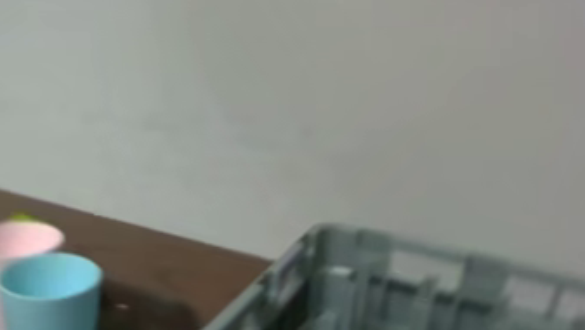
The surface at [301, 183] appears at a camera distance of 0.66 meters.
From the lens, the surface at [190, 99] is about 0.68 meters away.
Seen from the camera, the surface at [316, 296] lies at a depth of 0.54 meters.
Out of the surface at [478, 73] and the surface at [32, 120], closest to the camera is the surface at [478, 73].
Ranking the surface at [377, 89] and the surface at [59, 75] by depth, the farther comes out as the surface at [59, 75].
The real-world distance between the surface at [478, 73] and the surface at [301, 183] is approximately 0.21 meters.
The surface at [316, 296] lies at a distance from the surface at [32, 120] of about 0.50 meters.
distance from the surface at [377, 89] to the surface at [59, 75] is roughly 0.42 meters
